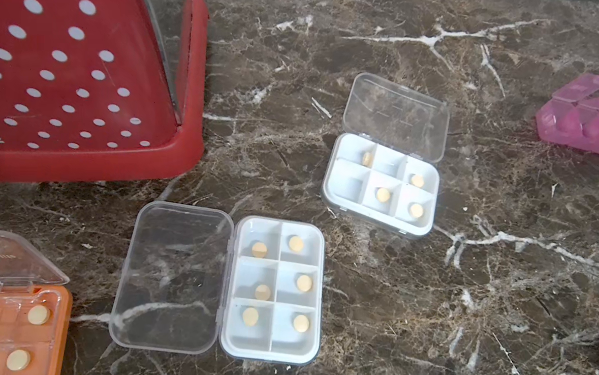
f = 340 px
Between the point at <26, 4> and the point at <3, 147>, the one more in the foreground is the point at <26, 4>.
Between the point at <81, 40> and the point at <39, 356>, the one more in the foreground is the point at <81, 40>.
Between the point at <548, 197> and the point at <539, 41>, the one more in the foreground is the point at <548, 197>.
